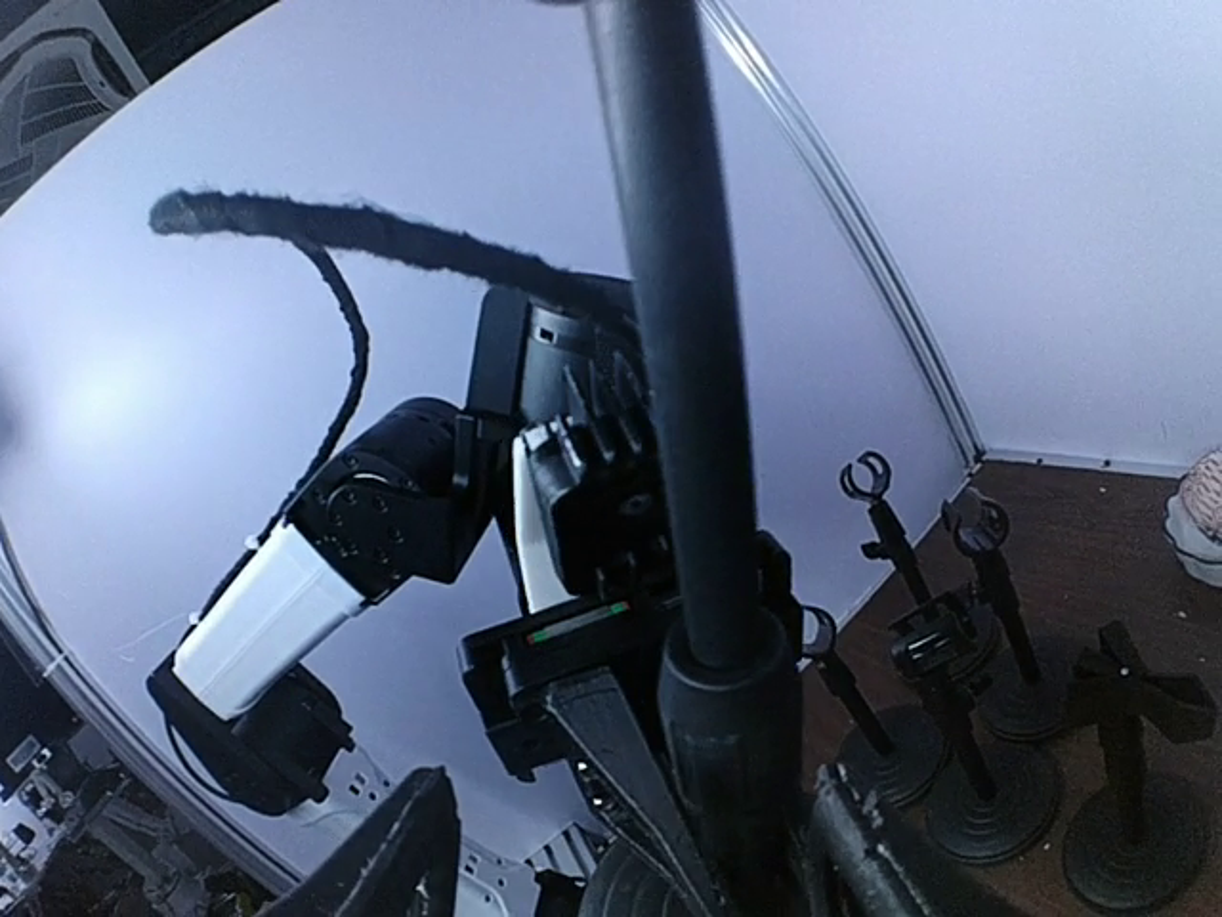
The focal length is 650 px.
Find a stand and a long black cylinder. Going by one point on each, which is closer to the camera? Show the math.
Stand: at (995, 801), depth ~ 38.9 cm
Long black cylinder: at (646, 39), depth ~ 5.0 cm
Comparison: 5.0 < 38.9
Closer: long black cylinder
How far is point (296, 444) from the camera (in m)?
0.55
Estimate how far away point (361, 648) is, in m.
0.59
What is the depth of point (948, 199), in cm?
61.8
